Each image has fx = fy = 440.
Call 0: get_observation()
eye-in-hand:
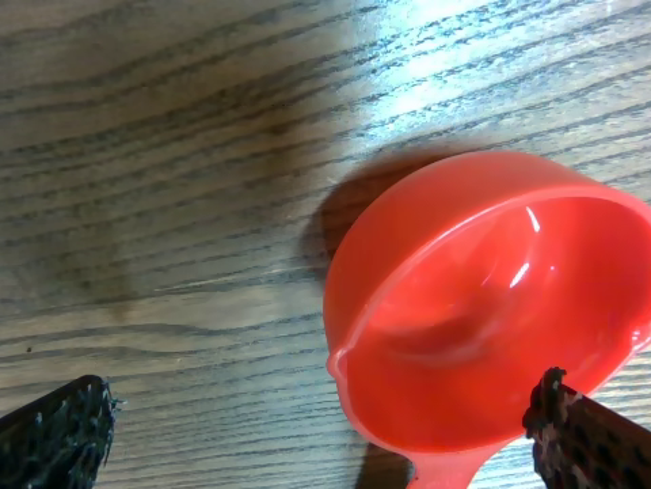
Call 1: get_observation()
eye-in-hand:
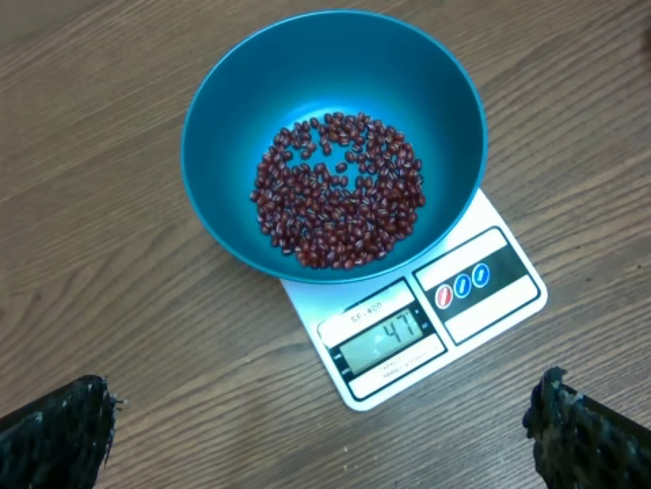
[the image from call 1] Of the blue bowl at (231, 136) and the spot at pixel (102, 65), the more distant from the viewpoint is the spot at pixel (102, 65).
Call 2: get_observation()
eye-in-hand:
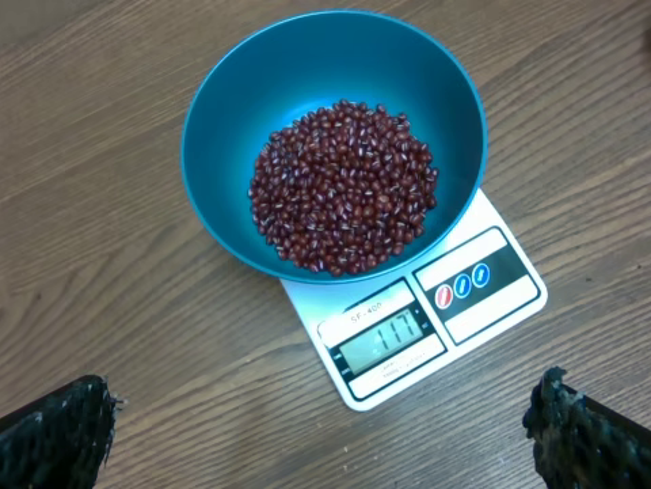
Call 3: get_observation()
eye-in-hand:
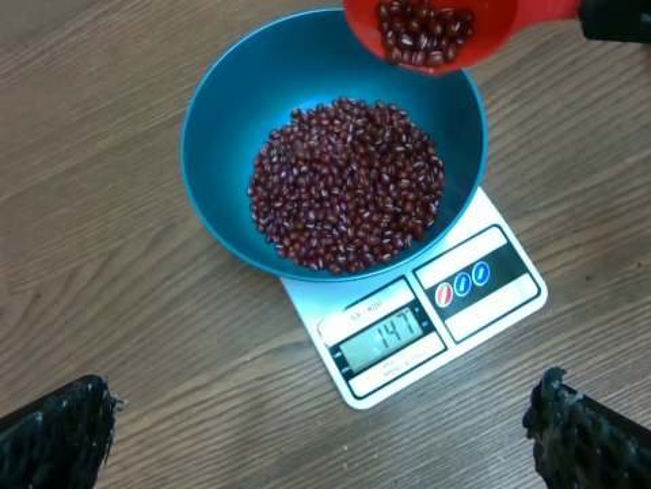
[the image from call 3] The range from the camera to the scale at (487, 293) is 29 cm.
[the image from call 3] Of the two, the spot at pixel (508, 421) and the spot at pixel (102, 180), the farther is the spot at pixel (102, 180).
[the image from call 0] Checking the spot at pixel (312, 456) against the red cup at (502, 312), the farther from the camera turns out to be the spot at pixel (312, 456).
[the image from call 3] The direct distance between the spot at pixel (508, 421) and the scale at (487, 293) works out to 8 cm.
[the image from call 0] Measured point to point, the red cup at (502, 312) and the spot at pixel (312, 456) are 7 cm apart.
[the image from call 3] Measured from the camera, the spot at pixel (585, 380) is 28 cm away.
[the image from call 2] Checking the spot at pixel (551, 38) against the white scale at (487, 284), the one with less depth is the white scale at (487, 284).
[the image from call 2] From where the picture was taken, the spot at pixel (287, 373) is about 30 cm away.
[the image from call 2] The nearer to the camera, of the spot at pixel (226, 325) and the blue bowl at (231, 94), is the blue bowl at (231, 94).
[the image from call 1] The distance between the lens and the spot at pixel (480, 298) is 29 cm.
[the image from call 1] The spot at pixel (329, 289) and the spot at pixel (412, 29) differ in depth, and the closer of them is the spot at pixel (412, 29).
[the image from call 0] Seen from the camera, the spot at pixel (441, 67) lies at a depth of 9 cm.
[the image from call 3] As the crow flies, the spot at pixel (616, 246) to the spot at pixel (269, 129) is 26 cm.
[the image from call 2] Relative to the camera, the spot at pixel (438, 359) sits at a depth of 28 cm.
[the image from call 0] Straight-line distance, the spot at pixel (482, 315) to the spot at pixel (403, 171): 4 cm.
